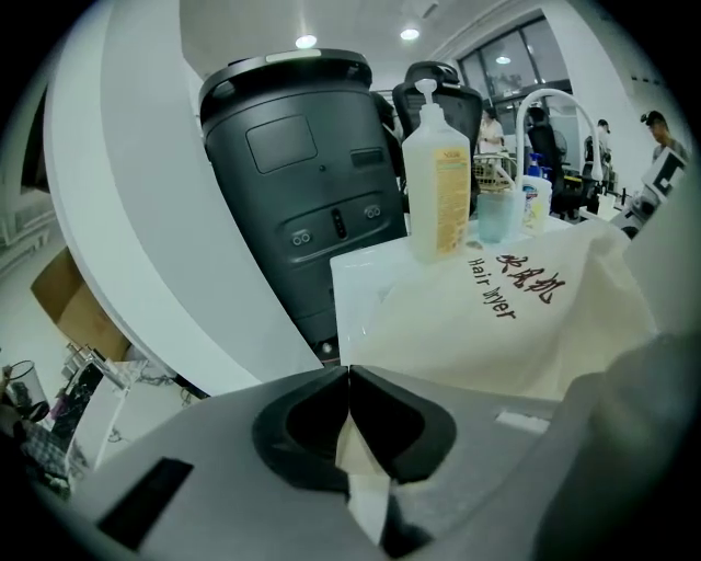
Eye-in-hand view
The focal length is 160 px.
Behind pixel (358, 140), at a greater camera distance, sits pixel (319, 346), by 0.252 m.
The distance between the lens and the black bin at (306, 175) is 0.371 m.
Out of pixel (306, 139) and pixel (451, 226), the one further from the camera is pixel (306, 139).
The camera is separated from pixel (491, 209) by 0.270 m.
